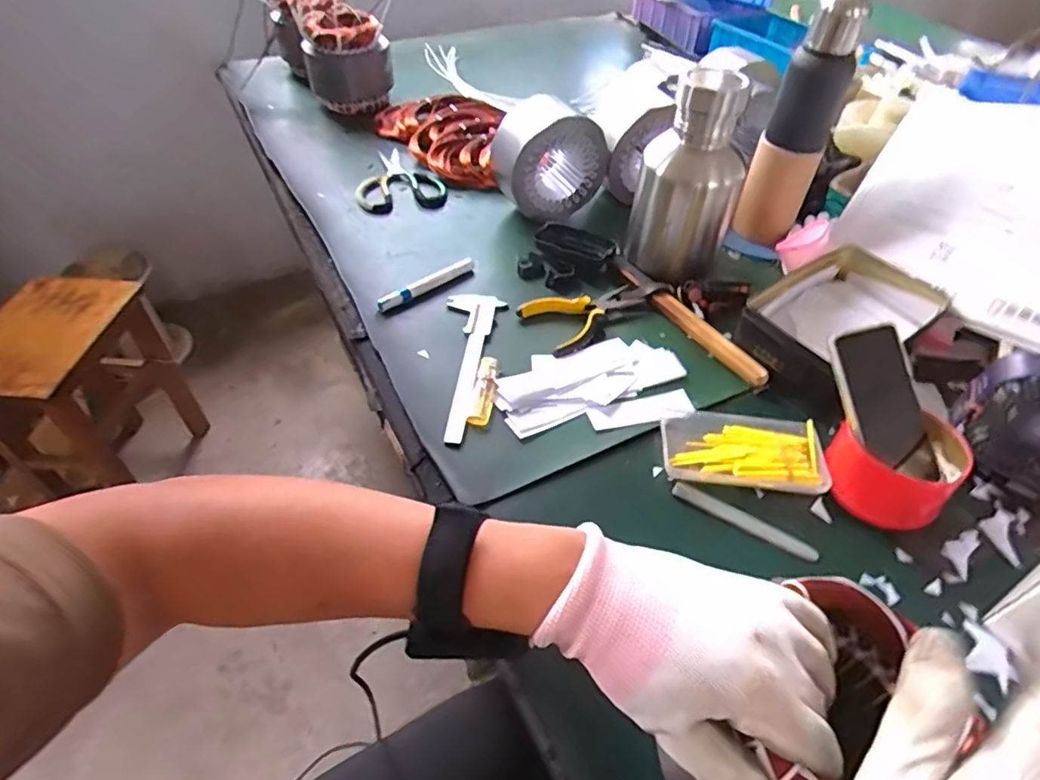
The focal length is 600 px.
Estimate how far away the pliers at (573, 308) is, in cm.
70.6
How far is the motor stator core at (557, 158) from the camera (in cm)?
84.5
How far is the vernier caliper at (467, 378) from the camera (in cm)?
65.4
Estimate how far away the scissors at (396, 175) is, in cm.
93.6
